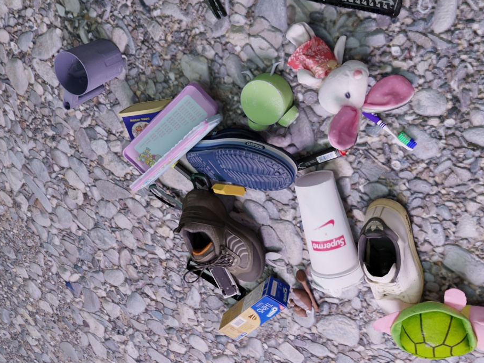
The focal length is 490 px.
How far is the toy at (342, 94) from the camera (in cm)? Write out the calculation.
Opposite edges: (297, 22), (370, 114)
Actual size parallel to the image plane ≈ 17.1 cm
Size in pixels = √((370 − 297)² + (114 − 22)²) = 117 px
Depth = focal length × actual size / size in pixels = 490 × 17.1 / 117 = 71.6 cm
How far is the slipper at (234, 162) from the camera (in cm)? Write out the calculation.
Opposite edges: (187, 152), (296, 176)
Actual size parallel to the image plane ≈ 19.7 cm
Size in pixels = √((296 − 187)² + (176 − 152)²) = 112 px
Depth = focal length × actual size / size in pixels = 490 × 19.7 / 112 = 86.2 cm
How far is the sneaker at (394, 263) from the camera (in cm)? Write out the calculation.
Opposite edges: (373, 201), (402, 309)
Actual size parallel to the image plane ≈ 19.0 cm
Size in pixels = √((402 − 373)² + (309 − 201)²) = 112 px
Depth = focal length × actual size / size in pixels = 490 × 19.0 / 112 = 83.1 cm
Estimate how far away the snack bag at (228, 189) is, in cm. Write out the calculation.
Opposite edges: (211, 188), (245, 191)
Actual size parallel to the image plane ≈ 6.5 cm
Size in pixels = √((245 − 211)² + (191 − 188)²) = 34 px
Depth = focal length × actual size / size in pixels = 490 × 6.5 / 34 = 93.7 cm
